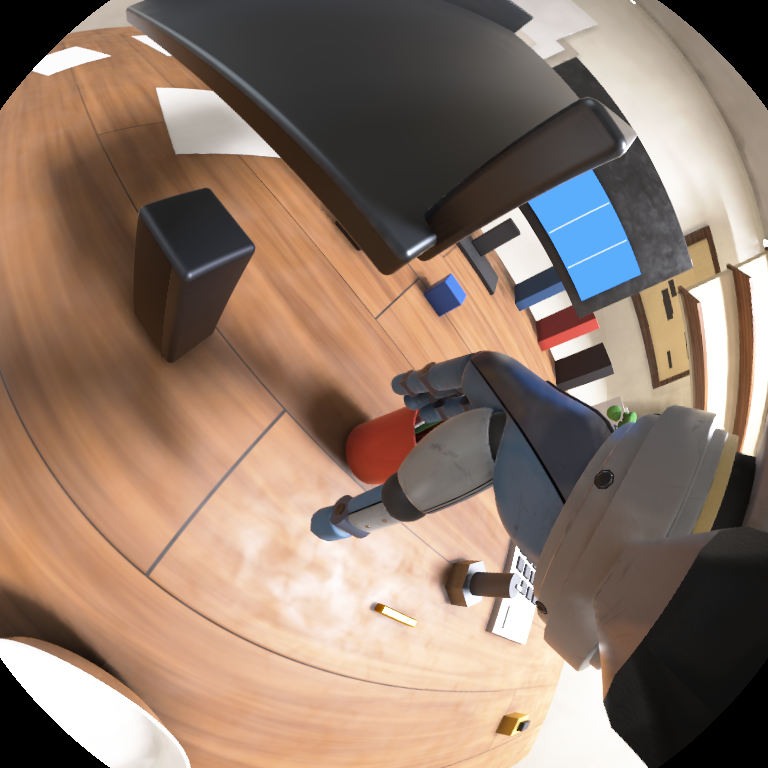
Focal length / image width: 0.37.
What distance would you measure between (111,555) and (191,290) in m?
0.180

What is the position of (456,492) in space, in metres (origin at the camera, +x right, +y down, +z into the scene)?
(0.021, 0.032, 0.078)

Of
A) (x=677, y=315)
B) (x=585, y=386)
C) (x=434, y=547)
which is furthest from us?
(x=585, y=386)

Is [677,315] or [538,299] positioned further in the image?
[677,315]

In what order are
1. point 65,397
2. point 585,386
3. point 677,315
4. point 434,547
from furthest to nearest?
point 585,386 → point 677,315 → point 434,547 → point 65,397

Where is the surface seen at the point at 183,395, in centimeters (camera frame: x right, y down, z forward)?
(-15.0, 0.9, 17.6)

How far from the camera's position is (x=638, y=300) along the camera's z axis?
59.64 inches

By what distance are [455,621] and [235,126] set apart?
2.658ft

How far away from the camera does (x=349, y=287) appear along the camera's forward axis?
345 mm

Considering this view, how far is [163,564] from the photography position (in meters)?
0.124

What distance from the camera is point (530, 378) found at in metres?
0.084

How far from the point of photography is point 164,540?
132mm

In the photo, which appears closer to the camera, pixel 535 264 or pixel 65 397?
pixel 65 397

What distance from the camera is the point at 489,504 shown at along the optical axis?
418 mm

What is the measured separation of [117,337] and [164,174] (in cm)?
21.2

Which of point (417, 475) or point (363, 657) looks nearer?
point (417, 475)

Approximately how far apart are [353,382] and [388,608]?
23.9 centimetres

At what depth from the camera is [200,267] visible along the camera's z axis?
106 mm

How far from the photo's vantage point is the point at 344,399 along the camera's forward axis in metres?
0.285

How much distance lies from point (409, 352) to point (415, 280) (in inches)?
6.37

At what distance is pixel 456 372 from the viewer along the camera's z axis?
12.8 centimetres

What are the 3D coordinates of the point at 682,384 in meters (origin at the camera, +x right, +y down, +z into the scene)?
(2.827, 0.005, 1.624)

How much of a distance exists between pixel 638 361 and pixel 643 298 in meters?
0.615
